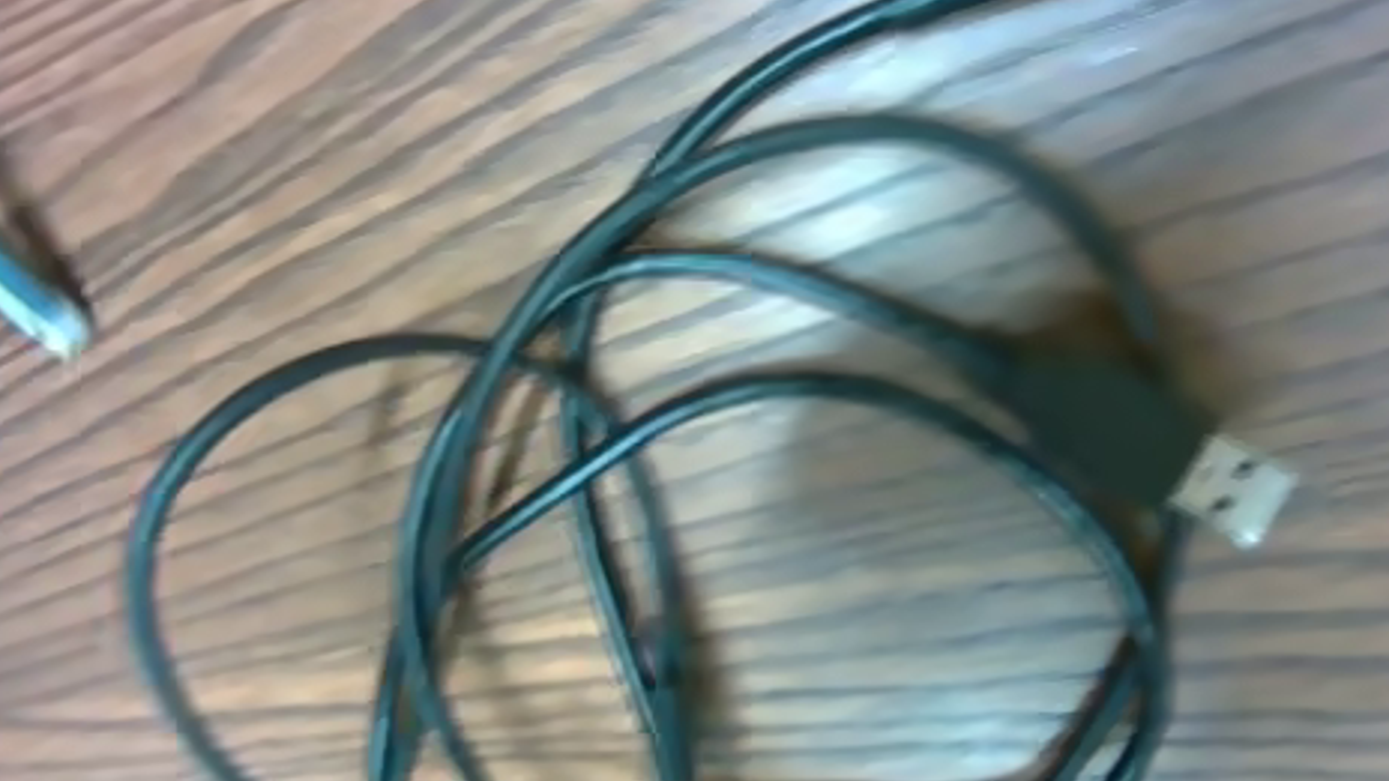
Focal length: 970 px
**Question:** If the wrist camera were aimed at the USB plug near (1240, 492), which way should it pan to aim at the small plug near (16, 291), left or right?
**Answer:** left

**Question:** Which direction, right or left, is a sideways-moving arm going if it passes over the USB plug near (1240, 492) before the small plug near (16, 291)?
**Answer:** left

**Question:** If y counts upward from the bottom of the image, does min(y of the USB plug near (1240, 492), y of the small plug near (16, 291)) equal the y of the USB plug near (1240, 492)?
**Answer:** yes

